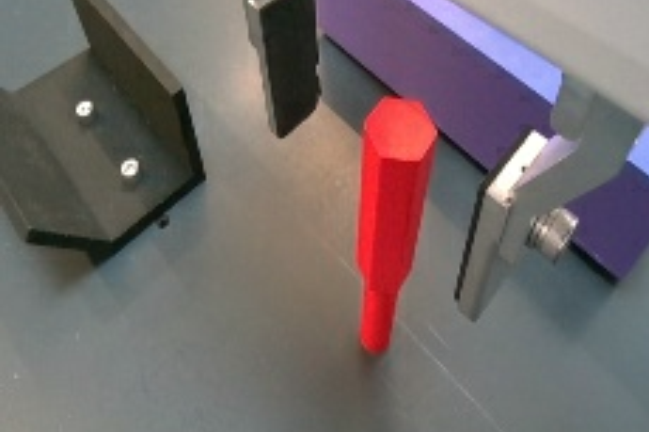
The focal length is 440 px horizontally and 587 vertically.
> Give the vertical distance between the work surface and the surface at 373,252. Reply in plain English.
It's 6.5 centimeters up.
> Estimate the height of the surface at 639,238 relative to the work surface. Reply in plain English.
Its height is 2.9 centimeters.
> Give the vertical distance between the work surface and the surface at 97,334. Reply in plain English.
Its height is 0.0 centimeters.
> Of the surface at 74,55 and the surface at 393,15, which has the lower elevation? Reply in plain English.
It's the surface at 74,55.
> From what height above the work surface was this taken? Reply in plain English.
The camera is at 19.1 centimeters.
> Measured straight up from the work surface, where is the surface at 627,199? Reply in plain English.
It's 4.0 centimeters up.
